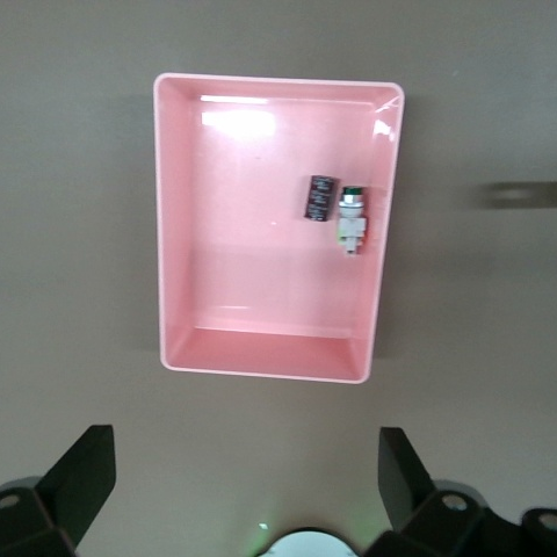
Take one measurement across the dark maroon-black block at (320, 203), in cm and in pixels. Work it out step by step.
True size ≈ 5.3 cm
Edges: (317, 220), (325, 177)
Apparent size = √((325 − 317)² + (220 − 177)²) = 44 px
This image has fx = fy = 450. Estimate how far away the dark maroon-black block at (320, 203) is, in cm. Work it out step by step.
Depth = focal length × true size ÷ apparent size = 450 × 5.3 ÷ 44 = 54.2 cm
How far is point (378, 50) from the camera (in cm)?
51.0
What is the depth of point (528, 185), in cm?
54.3
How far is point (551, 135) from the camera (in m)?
0.53
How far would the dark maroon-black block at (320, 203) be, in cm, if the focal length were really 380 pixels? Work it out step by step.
Depth = focal length × true size ÷ apparent size = 380 × 5.3 ÷ 44 = 45.8 cm
